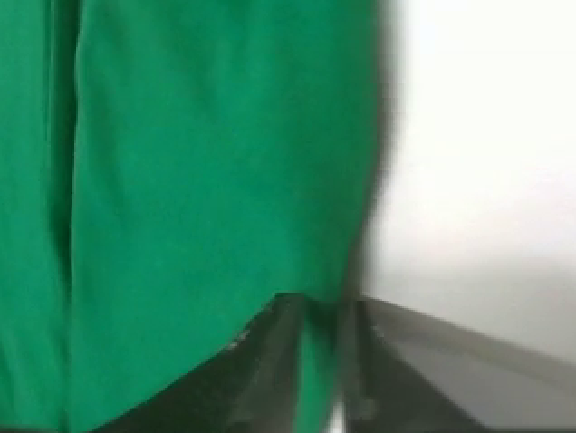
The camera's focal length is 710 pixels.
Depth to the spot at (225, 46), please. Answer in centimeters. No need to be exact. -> Roughly 16 centimeters from the viewpoint.
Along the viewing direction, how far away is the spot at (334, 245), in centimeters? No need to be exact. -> Its depth is about 15 centimeters.
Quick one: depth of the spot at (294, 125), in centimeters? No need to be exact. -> 15 centimeters or so.
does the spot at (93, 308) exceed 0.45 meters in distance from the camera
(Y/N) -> N
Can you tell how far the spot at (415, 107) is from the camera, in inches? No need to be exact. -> It's about 5 inches away.
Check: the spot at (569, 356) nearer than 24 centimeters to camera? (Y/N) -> Y
